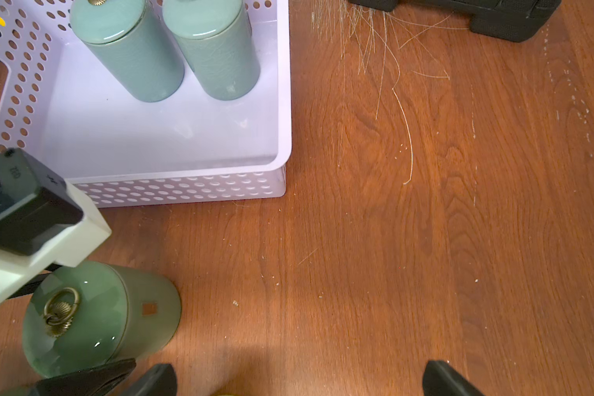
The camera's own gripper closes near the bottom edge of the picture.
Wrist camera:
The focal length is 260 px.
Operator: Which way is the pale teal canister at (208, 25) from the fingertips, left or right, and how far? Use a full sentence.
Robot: The sideways correction needed to align the end effector with the pale teal canister at (208, 25) is 9.0 cm to the left.
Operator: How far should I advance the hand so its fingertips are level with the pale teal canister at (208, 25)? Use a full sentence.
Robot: The remaining forward travel before the fingers are even with the pale teal canister at (208, 25) is 23.2 cm.
